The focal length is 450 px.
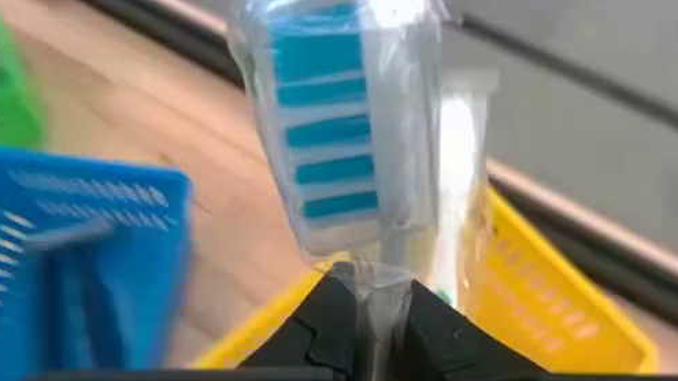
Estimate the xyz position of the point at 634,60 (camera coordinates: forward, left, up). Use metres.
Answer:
(1.280, -0.838, 0.366)

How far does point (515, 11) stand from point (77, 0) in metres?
1.282

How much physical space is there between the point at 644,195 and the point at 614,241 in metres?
1.043

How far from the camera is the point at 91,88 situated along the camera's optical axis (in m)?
0.293

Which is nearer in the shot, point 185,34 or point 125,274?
point 125,274

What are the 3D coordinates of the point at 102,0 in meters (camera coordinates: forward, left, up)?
(0.309, 0.165, 0.132)

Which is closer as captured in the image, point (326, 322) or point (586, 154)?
point (326, 322)

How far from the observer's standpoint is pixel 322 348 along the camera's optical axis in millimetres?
63

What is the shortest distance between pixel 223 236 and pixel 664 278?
0.236 meters

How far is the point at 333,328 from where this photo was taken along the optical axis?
0.070 meters

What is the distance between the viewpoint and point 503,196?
10.18 inches

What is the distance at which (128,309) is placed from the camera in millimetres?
226

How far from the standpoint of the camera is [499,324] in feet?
0.759

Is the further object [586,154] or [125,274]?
[586,154]

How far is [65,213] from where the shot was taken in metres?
0.235

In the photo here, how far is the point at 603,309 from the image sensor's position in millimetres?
186

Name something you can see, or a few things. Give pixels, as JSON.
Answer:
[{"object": "clear-wrapped toothbrush", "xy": [332, 118]}]

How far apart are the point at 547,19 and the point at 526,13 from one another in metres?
0.062
